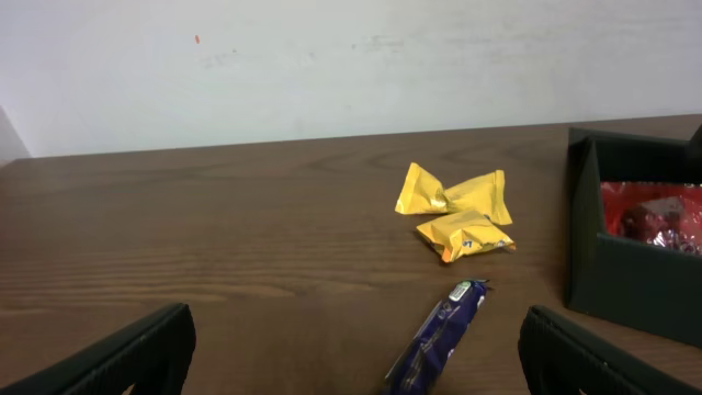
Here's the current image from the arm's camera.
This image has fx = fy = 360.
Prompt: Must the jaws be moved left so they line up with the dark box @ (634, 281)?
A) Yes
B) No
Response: B)

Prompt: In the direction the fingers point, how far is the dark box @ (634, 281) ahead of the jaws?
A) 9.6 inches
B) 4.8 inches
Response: B)

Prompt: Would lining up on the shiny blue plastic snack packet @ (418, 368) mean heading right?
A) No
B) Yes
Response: B)

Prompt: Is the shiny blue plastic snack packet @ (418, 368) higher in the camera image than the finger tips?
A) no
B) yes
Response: A)

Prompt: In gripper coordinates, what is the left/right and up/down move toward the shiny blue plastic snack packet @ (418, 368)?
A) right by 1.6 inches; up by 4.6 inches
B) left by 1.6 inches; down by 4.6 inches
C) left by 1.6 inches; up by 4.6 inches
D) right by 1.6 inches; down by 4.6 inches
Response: D)

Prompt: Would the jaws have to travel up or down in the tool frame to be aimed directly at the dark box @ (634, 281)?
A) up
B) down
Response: B)

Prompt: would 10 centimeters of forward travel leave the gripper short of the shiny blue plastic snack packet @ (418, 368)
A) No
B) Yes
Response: A)

